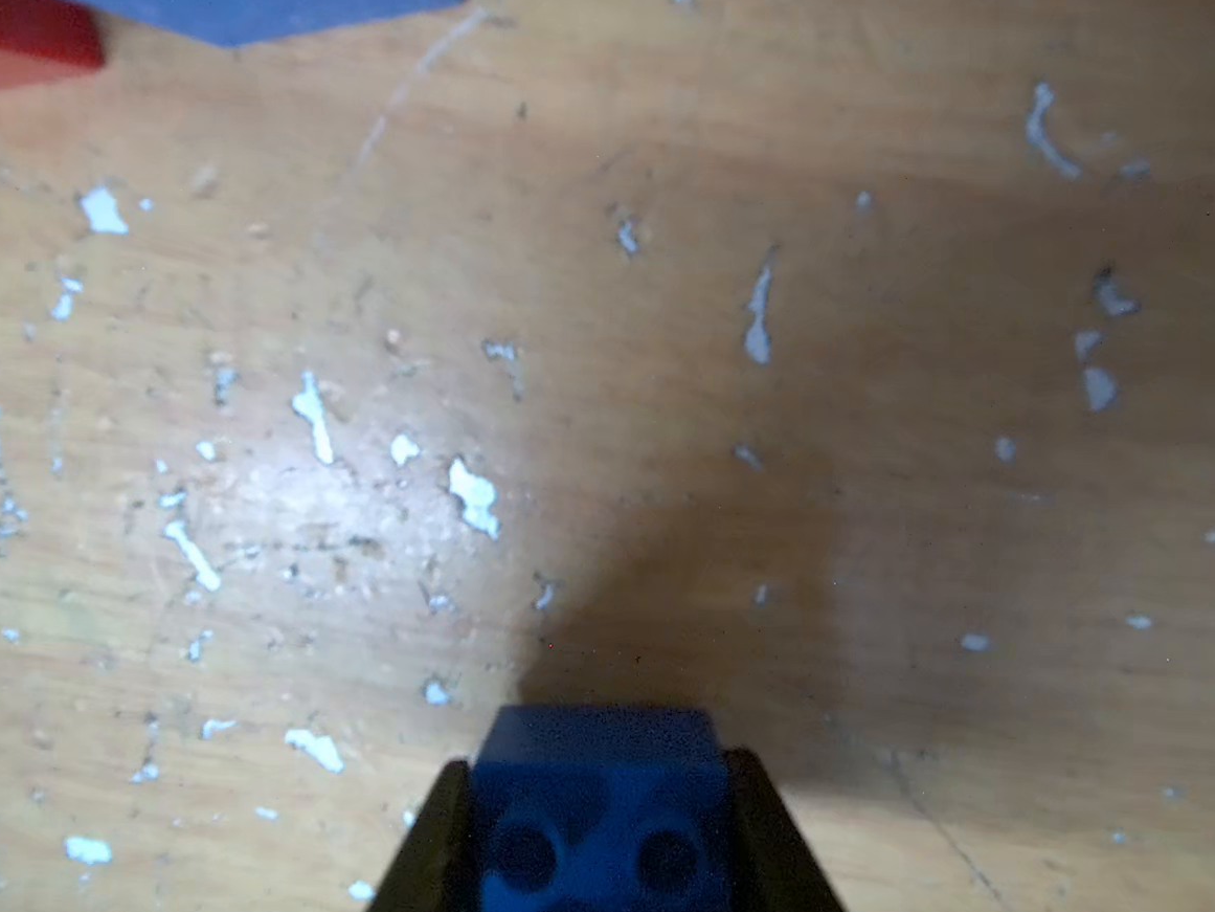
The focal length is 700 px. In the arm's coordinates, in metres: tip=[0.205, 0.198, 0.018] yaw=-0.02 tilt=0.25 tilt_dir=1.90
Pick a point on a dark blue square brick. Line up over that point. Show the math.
Dark blue square brick: at (604, 845)
Spot straight below the gripper: (579, 797)
Error right in the image ≈ 0.004 m
Error up in the image ≈ 0.006 m, after correcting for the viewing angle (in raw pixels, the point is below the landing spot)
Image right, in the arm's axes = (cos(yaw), sin(yaw)) = (cos(-0.02), sin(-0.02)) = (1.000, -0.020)
Image up, in the arm's axes = (-sin(yaw), cos(yaw)) = (0.020, 1.000)
Move = error right × image right + error up × image up = 0.004 × (1.000, -0.020) + 0.006 × (0.020, 1.000) = (0.004, 0.006) m
Goal = tip + move = (0.205, 0.198) + (0.004, 0.006) = (0.209, 0.204) m
Distance to move = √(0.004² + 0.006²) = 0.007 m
Already lined up (within 0.02 m)? 0.007 < 0.02, so yes
